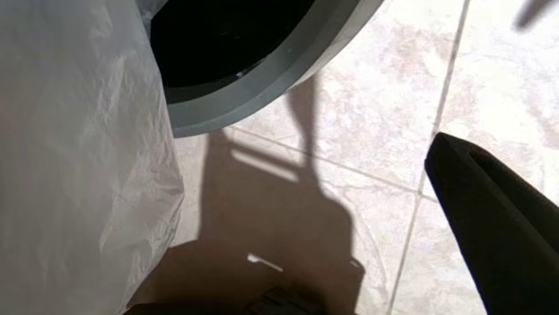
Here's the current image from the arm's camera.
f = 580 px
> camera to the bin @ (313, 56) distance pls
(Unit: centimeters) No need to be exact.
Maybe 18 centimeters.
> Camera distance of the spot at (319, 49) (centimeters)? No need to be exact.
Somewhere near 18 centimeters.
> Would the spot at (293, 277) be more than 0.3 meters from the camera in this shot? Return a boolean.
true
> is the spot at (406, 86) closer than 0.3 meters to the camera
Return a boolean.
false
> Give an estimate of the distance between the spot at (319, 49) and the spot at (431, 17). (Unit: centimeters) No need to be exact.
They're about 29 centimeters apart.
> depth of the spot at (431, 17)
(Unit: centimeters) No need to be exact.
Its depth is about 45 centimeters.
